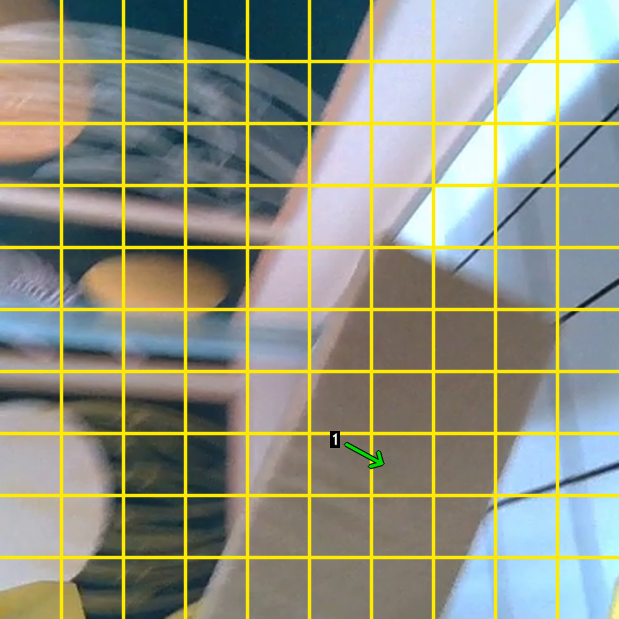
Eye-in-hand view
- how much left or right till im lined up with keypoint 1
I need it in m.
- right: 0.009 meters
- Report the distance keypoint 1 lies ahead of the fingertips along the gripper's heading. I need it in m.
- about 0.057 meters
